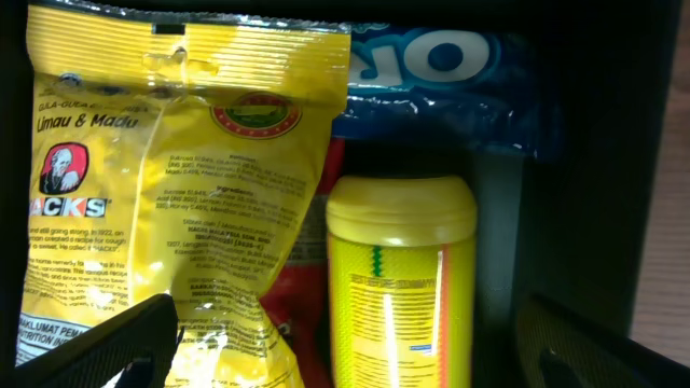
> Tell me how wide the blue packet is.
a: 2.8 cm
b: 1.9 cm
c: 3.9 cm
c
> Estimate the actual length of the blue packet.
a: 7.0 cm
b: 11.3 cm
a
